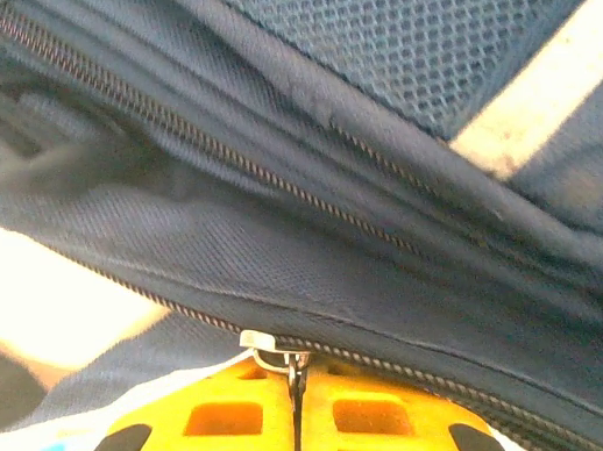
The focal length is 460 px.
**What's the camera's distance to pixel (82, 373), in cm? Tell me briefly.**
15.8 centimeters.

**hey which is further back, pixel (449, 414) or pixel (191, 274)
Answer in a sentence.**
Pixel (191, 274) sits farther back.

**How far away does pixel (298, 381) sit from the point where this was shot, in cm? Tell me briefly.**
Looks like 7.7 centimeters.

